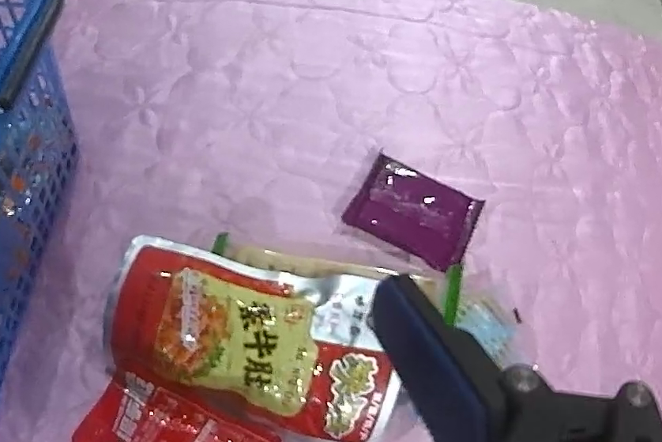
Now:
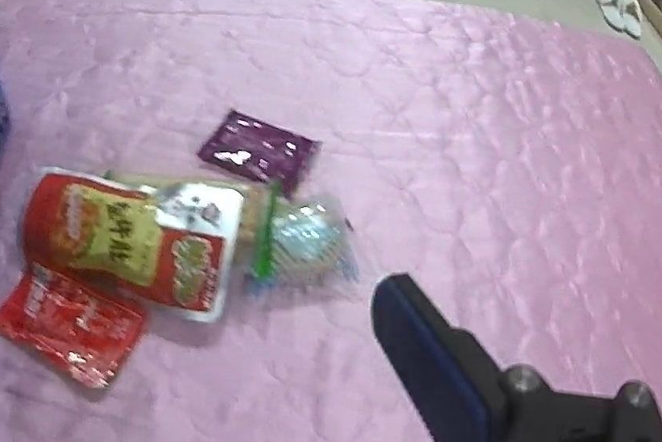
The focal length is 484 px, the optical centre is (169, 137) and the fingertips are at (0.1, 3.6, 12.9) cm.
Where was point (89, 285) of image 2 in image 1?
[205, 403]
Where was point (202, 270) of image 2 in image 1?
[364, 397]
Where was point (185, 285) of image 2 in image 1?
[340, 416]
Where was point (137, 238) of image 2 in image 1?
[282, 357]
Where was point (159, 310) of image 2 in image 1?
[297, 439]
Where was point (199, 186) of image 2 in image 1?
[358, 278]
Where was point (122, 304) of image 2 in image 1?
[246, 427]
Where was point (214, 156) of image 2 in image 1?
[360, 219]
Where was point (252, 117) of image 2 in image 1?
[403, 163]
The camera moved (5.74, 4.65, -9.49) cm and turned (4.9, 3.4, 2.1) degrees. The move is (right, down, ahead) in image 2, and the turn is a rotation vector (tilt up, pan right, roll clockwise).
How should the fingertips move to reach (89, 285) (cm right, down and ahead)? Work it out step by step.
In image 1: (205, 403)
Lens distortion: too large to triangulate
Estimated depth ~ 27.6 cm
Right of the camera ~ -4.8 cm
Down from the camera ~ 8.8 cm
From the fingertips = (right, down, depth) - fingertips = (-4.8, 8.8, 27.6) - (0.1, 3.6, 12.9) = (-4.9, 5.2, 14.7) cm
Between the fingers? no
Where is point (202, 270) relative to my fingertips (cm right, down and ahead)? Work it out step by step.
In image 1: (364, 397)
Lens distortion: too large to triangulate
Estimated depth ~ 25.9 cm
Right of the camera ~ 1.8 cm
Down from the camera ~ 7.3 cm
From the fingertips = (right, down, depth) - fingertips = (1.8, 7.3, 25.9) - (0.1, 3.6, 12.9) = (1.7, 3.7, 13.0) cm
Between the fingers? no
